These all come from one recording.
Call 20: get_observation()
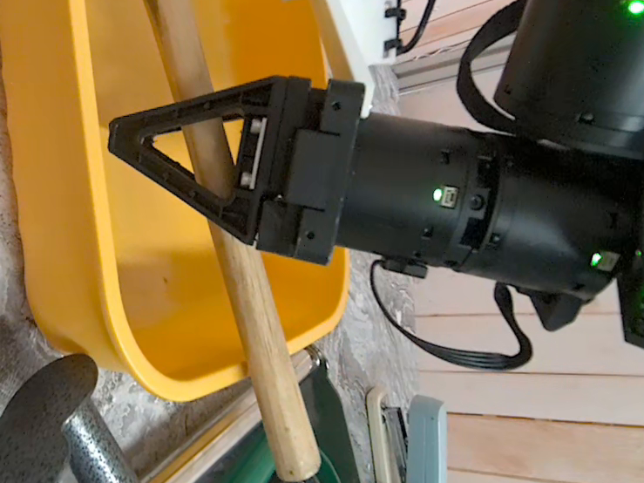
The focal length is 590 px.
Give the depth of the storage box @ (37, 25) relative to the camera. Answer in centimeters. 21.6 cm
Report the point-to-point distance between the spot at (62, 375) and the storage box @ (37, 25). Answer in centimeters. 13.5 cm
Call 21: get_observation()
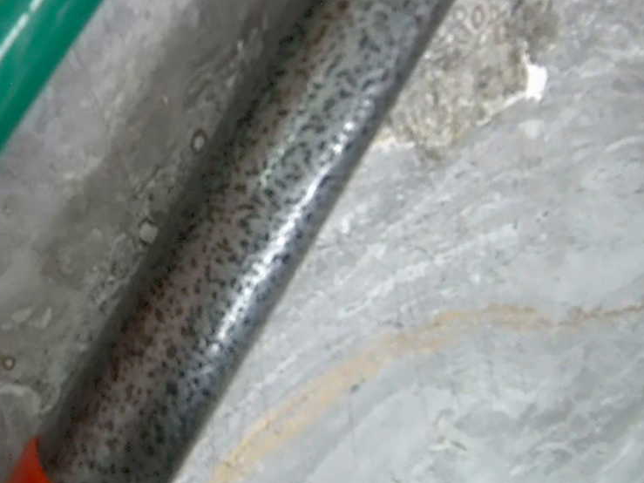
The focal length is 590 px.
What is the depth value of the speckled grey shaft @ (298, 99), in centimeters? 9.3 cm
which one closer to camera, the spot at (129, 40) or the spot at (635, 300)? The spot at (129, 40)
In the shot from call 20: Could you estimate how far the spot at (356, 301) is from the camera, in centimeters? 64.3 cm
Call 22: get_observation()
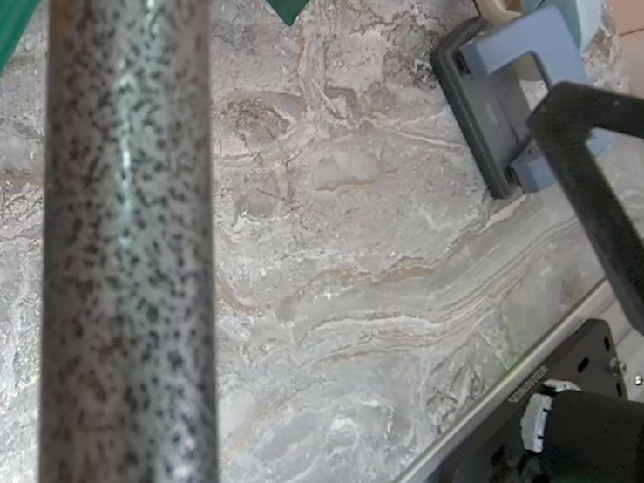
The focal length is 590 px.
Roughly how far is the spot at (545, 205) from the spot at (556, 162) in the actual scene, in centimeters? 30.1 cm
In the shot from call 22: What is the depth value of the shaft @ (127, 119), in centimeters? 5.6 cm
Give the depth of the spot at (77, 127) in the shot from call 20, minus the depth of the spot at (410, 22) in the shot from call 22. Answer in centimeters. -18.5 cm
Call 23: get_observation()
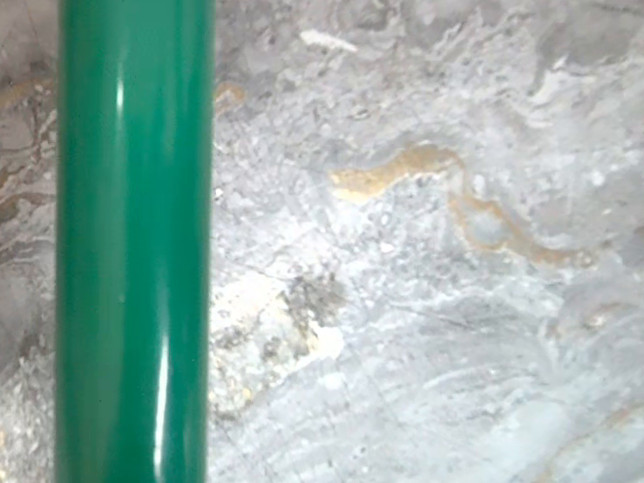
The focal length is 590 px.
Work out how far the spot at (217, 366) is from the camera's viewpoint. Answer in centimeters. 13.9 cm
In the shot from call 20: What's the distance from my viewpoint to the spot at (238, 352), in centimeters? 29.5 cm
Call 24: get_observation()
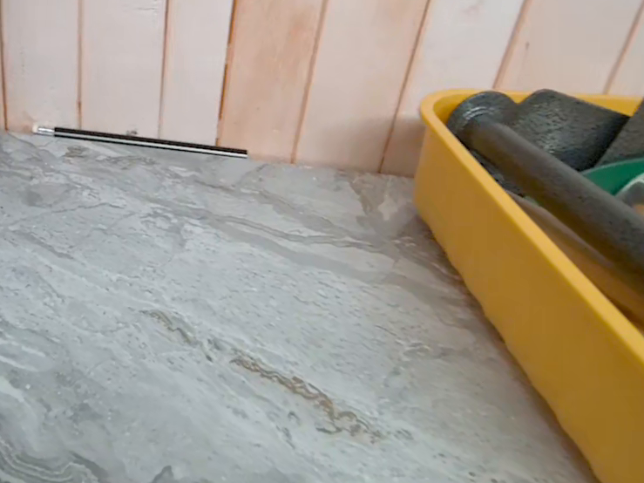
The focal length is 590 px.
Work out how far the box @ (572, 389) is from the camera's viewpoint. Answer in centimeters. 29.7 cm
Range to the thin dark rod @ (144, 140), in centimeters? 45.5 cm
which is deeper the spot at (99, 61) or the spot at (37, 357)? The spot at (99, 61)
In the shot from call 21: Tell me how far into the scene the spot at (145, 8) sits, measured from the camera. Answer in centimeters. 9.2 cm
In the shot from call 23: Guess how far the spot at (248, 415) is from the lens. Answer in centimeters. 14.5 cm
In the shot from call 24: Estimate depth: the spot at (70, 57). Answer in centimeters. 44.1 cm
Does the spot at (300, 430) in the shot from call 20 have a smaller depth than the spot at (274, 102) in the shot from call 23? No
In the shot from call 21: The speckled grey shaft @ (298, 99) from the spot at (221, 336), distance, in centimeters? 3.6 cm
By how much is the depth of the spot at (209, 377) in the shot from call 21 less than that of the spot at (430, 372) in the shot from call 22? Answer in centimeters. 30.3 cm
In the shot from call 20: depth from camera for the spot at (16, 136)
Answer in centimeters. 23.2 cm
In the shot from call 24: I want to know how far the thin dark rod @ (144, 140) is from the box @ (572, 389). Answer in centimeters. 31.4 cm
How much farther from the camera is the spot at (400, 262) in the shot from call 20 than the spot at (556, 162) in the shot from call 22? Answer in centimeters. 6.7 cm
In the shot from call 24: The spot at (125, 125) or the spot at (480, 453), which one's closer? The spot at (480, 453)
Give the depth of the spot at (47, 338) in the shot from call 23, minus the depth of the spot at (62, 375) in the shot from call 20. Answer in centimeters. -9.9 cm
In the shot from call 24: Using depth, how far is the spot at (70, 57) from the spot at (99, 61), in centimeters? 2.5 cm
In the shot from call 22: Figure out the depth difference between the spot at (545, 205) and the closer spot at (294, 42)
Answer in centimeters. 16.7 cm
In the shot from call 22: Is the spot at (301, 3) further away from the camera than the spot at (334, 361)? No
